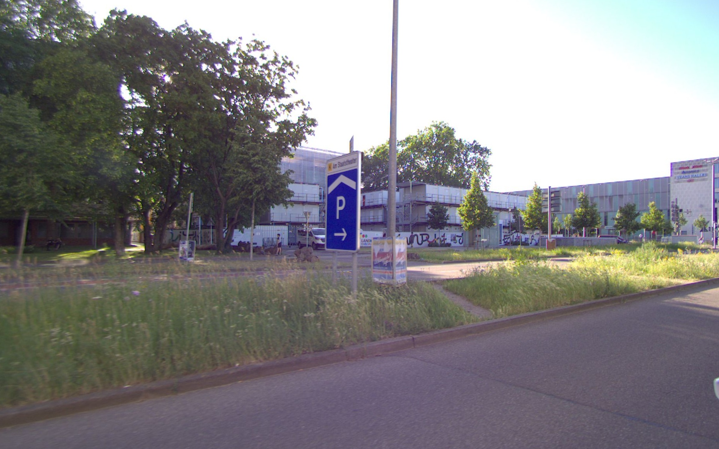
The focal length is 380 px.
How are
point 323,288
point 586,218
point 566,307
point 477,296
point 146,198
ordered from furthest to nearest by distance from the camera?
1. point 586,218
2. point 146,198
3. point 477,296
4. point 566,307
5. point 323,288

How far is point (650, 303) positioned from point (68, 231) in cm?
5916

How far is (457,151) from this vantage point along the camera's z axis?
7832 centimetres

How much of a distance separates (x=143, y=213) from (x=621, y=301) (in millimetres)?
29708

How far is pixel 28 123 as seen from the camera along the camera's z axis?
1578 centimetres

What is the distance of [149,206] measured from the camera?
87.3ft

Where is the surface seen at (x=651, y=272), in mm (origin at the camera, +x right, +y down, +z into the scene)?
(8926, 1426, 11615)

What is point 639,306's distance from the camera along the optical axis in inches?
284

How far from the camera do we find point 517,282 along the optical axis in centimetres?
771

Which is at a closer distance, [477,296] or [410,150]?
[477,296]

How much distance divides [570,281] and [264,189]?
53.7 ft

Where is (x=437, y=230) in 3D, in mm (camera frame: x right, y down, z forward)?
(10646, 803, 52184)

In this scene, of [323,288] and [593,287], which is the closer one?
[323,288]

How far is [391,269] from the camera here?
6.97 meters

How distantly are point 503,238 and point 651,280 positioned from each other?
2040 inches

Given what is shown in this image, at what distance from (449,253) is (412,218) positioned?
95.3ft

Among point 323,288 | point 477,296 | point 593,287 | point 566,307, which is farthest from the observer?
point 593,287

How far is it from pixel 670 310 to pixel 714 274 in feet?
22.6

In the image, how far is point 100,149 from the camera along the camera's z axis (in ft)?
74.2

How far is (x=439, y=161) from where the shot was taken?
73.6 meters

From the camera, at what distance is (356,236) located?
5.85m

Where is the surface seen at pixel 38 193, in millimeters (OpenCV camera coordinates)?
(-12989, -1205, 15580)

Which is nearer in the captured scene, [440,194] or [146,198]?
[146,198]
